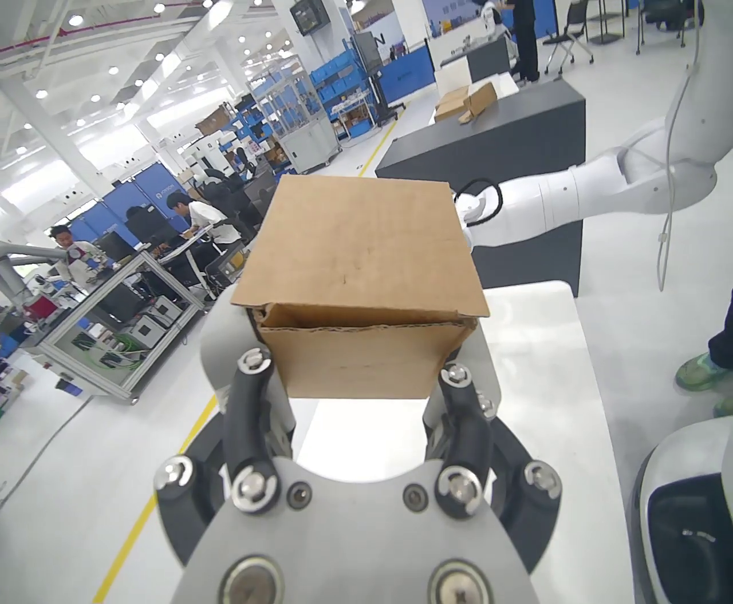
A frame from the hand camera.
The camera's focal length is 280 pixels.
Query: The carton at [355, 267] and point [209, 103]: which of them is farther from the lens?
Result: point [209, 103]
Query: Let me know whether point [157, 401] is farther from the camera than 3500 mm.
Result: no
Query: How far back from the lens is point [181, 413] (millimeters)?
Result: 2049 mm
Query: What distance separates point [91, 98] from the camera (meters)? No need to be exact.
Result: 4.62 m
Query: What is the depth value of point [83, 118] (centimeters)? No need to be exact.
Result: 470 cm
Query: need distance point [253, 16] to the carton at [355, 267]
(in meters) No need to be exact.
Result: 8.84 m
